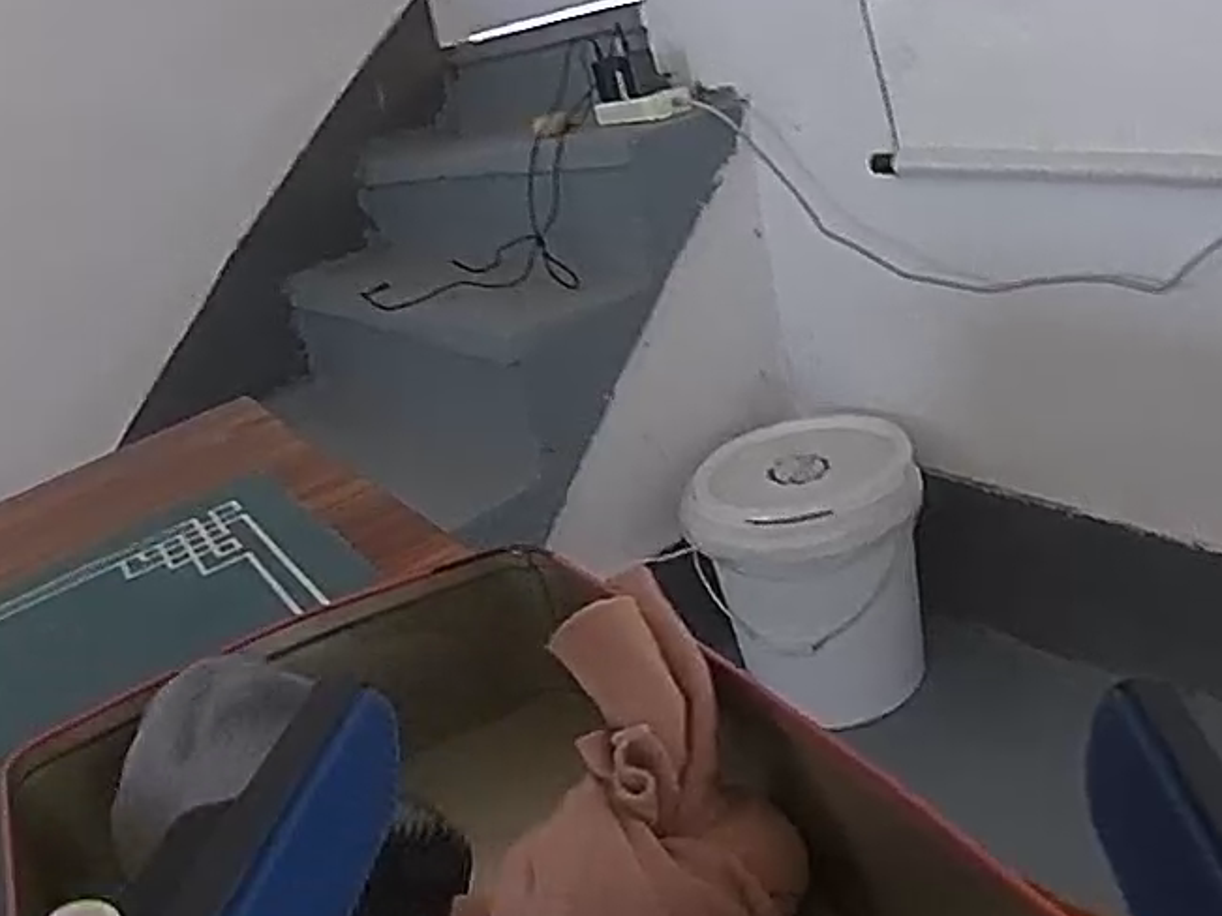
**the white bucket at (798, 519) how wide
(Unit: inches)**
It measures about 10.0in.

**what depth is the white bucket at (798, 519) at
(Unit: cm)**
139.9cm or so.

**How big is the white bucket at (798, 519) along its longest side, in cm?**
Looks like 41.9cm.

